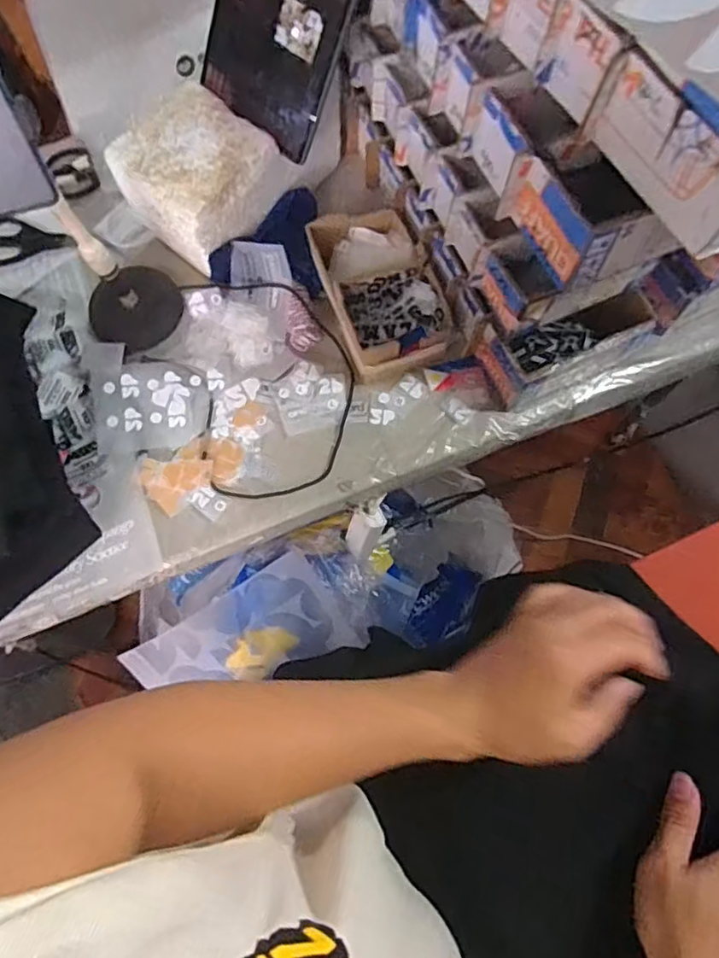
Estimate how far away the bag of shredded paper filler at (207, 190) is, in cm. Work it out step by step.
Edges: (141, 116), (255, 227)
Real size ≈ 18.2 cm
Size in the image = √((255 − 141)² + (227 − 116)²) = 159 px
Focal length ≈ 600 px
Depth = focal length × real size / size in the image = 600 × 18.2 / 159 = 68.7 cm
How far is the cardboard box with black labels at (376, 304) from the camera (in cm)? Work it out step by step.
Edges: (335, 215), (397, 380)
Real size ≈ 19.6 cm
Size in the image = √((397 − 335)² + (380 − 215)²) = 176 px
Depth = focal length × real size / size in the image = 600 × 19.6 / 176 = 66.8 cm
